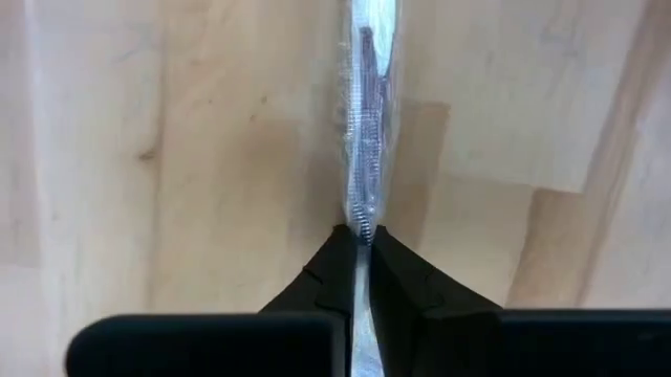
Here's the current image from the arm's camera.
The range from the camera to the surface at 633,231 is 4.0 in.
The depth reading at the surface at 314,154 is 4.2 in.
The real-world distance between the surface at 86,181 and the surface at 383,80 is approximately 4.1 in.
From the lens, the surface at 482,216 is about 4.1 in away.
